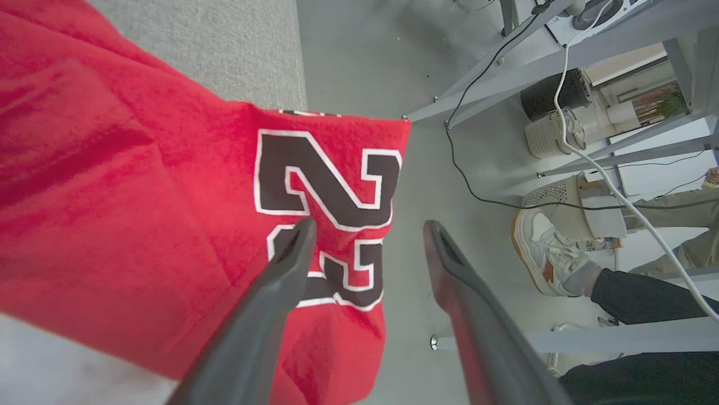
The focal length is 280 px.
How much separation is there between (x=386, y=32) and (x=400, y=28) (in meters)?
0.12

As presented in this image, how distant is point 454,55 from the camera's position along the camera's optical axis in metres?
1.46

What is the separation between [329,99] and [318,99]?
0.04 m

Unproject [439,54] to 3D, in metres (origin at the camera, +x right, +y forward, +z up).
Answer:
(0.400, 1.358, 0.729)

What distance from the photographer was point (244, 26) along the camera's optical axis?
18.5cm

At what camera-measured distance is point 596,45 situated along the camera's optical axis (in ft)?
1.69

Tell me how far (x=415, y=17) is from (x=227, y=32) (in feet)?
4.57

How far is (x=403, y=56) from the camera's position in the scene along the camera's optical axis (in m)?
1.15

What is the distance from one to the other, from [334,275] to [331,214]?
1.48 inches

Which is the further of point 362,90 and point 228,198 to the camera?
point 362,90

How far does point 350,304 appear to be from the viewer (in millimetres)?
158

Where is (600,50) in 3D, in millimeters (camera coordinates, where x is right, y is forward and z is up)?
(468, 510, 293)

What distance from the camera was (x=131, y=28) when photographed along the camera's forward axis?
13.0cm

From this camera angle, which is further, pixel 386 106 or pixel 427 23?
pixel 427 23

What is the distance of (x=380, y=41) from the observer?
107.7 centimetres

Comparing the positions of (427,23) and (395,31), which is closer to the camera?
(395,31)

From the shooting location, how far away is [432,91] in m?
1.24

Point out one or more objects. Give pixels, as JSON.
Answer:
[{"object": "garment", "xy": [140, 192]}]
